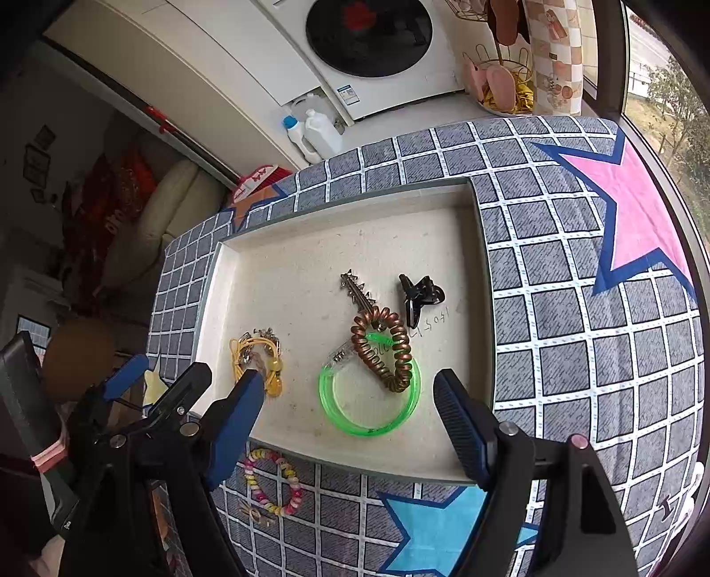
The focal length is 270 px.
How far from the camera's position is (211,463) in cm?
6.2

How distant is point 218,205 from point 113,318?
1031mm

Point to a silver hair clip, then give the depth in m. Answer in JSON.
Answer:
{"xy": [357, 295], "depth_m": 0.219}

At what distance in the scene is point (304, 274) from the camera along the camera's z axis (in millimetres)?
263

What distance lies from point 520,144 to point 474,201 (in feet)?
0.353

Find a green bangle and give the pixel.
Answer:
(368, 400)

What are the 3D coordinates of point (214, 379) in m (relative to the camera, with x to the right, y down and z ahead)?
(-0.155, 0.089, 0.285)

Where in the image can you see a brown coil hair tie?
(386, 351)

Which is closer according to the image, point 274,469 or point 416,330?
point 416,330

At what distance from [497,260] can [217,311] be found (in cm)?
29.8

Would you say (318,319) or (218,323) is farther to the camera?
(218,323)

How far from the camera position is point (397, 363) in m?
0.168

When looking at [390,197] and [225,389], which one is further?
[225,389]

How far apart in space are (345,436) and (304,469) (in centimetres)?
5.6

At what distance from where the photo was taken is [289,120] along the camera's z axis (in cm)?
103.0

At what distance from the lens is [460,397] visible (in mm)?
87

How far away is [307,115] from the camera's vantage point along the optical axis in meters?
1.028

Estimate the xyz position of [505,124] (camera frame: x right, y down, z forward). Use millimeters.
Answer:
(163, -185, 202)

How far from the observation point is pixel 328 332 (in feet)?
0.754

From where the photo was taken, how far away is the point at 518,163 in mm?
191
